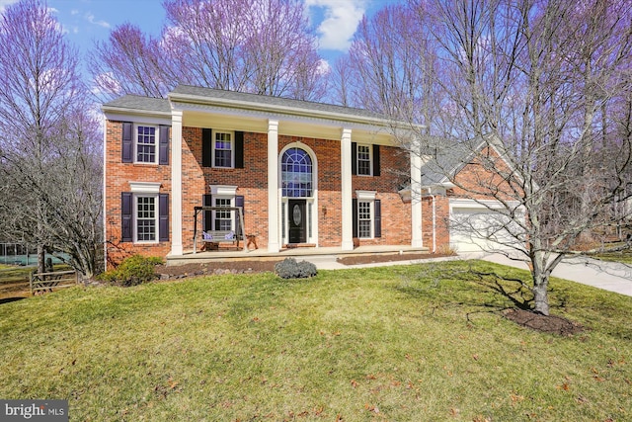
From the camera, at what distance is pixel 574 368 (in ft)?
12.4

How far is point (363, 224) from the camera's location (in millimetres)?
13750

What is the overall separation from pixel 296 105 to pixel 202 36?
11081 millimetres

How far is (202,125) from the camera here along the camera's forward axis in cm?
1170

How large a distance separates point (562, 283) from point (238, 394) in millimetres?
8298

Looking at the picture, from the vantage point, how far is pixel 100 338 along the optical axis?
4.76 metres

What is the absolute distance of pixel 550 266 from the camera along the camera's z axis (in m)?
4.83

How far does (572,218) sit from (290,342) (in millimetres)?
5113

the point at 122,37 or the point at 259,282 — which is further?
the point at 122,37

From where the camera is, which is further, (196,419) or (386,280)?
(386,280)

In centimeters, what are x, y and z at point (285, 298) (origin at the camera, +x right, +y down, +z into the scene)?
(-64, 188, 625)

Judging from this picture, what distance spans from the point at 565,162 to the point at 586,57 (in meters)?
1.78

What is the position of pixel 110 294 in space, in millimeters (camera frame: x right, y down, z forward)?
(-5125, 2065, 7297)

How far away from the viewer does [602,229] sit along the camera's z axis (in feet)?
17.8

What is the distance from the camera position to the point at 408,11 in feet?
22.3

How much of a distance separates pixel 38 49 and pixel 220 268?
11974mm

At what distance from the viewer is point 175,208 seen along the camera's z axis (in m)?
9.92

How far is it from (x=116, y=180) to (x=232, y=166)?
4.19 metres

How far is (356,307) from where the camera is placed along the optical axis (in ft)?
18.9

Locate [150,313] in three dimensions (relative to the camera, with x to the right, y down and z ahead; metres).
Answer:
(-3.23, 2.01, 5.73)

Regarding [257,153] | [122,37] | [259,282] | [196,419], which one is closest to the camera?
[196,419]

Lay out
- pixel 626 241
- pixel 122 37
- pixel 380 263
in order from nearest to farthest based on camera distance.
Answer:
pixel 626 241 → pixel 380 263 → pixel 122 37

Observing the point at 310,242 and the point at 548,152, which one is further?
the point at 310,242
